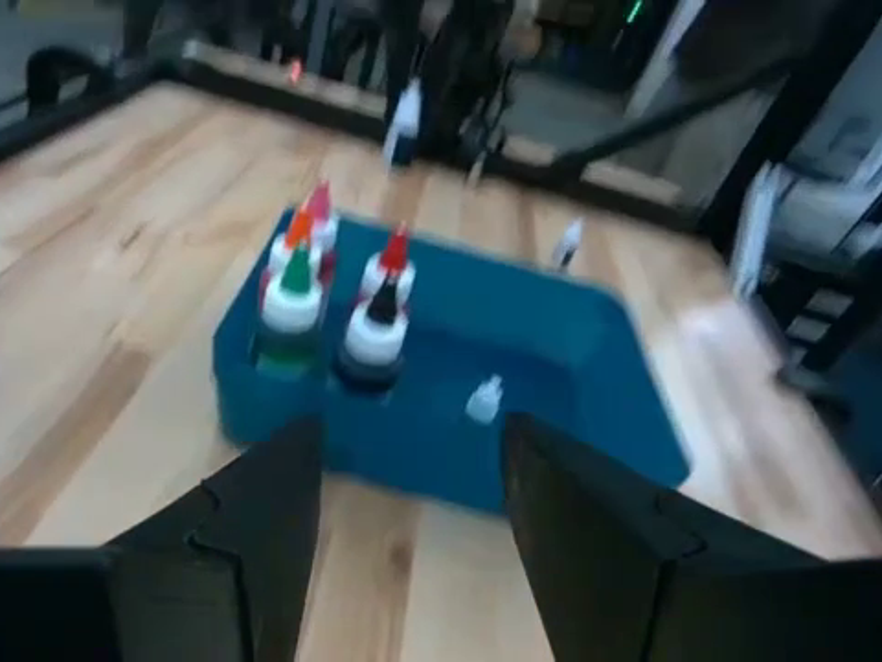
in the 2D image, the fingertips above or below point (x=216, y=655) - Above
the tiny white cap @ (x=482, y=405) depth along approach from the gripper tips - 0.220 m
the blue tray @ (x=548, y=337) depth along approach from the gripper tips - 0.340 m
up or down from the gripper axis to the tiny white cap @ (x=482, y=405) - Down
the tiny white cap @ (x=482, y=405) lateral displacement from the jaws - Right 0.060 m
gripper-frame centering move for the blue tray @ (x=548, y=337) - Right 0.133 m, down 0.103 m
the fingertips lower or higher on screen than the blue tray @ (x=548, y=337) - Lower
